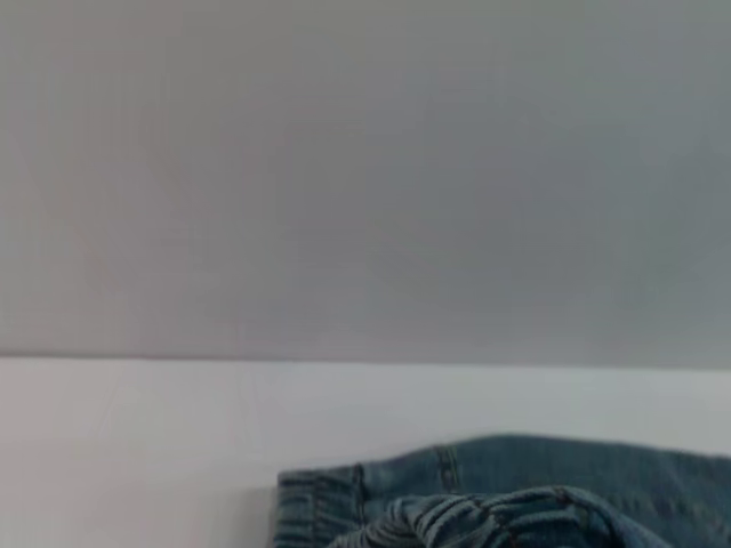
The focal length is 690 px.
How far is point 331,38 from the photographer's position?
317 mm

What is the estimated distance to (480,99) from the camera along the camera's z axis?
34.5 centimetres

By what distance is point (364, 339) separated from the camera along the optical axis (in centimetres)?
43.1

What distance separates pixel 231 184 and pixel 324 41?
3.40 inches

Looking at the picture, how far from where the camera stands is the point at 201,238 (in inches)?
14.66

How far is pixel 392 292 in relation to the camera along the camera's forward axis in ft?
1.353

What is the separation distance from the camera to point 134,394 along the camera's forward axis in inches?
15.21

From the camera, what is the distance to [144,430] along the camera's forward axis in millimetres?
367

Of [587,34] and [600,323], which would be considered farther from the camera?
[600,323]

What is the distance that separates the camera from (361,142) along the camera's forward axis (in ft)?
1.149

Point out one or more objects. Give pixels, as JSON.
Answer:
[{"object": "ruffled waist", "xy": [492, 520]}]

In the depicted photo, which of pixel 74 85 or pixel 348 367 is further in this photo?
pixel 348 367

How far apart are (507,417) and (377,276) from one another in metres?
0.119

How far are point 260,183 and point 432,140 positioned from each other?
0.090 m

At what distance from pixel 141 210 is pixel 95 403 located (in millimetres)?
108

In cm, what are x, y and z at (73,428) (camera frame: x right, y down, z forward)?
(-14.6, 7.8, 36.1)

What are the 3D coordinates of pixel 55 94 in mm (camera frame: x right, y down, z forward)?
(-136, -83, 317)
